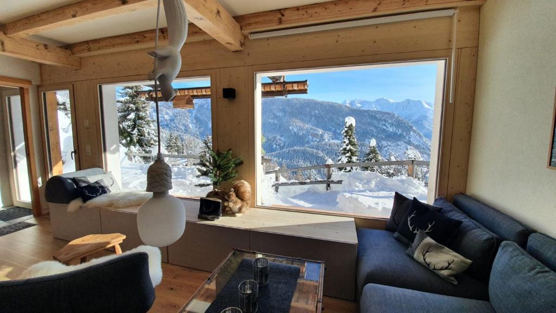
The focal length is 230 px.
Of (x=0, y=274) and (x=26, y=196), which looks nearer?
(x=0, y=274)

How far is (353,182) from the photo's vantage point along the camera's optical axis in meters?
4.87

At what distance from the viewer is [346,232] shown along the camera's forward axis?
2232 mm

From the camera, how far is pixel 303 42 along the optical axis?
2.65m

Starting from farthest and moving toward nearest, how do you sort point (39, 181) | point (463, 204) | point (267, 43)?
1. point (39, 181)
2. point (267, 43)
3. point (463, 204)

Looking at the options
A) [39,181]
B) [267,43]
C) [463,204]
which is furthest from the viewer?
[39,181]

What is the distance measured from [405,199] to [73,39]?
4.86m

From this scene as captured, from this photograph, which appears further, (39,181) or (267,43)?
(39,181)

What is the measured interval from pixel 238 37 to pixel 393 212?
2.55 metres

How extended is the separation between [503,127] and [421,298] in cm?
148

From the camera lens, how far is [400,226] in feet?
7.01

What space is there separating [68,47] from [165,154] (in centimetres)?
251

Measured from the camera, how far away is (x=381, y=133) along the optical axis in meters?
4.85

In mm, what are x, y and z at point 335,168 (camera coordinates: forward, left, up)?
(4961, -1230, -260)

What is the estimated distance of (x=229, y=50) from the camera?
2926mm

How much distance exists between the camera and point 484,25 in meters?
2.12

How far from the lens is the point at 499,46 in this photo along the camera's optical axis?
1.92 metres

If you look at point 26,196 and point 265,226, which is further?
point 26,196

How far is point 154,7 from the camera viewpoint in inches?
88.5

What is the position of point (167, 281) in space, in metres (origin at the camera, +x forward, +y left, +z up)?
(2.29, 1.09, -1.23)

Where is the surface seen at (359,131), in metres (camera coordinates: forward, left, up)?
(5.09, -1.77, 0.54)

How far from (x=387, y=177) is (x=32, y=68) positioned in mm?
6726

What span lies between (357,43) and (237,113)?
5.26 ft
